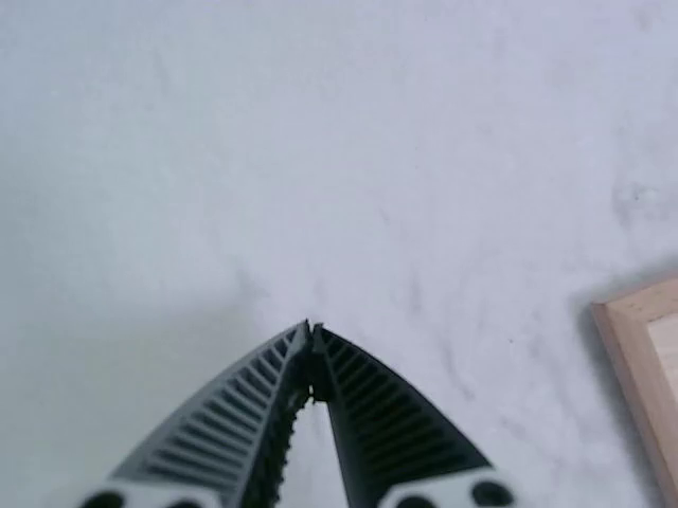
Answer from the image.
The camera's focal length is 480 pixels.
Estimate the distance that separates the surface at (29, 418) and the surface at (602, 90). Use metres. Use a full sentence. The segment joining the surface at (29, 418) and the surface at (602, 90) has a length of 0.205 m.
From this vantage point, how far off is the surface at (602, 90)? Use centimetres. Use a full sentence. The surface at (602, 90) lies at roughly 14.9 cm from the camera.
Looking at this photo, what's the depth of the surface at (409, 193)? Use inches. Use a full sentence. Relative to the camera, the surface at (409, 193) sits at a depth of 5.9 in.
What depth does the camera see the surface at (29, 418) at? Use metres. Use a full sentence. Relative to the camera, the surface at (29, 418) sits at a depth of 0.149 m.
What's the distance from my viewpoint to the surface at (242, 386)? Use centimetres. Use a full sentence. The depth of the surface at (242, 386) is 10.1 cm.
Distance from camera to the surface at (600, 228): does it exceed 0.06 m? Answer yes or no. yes
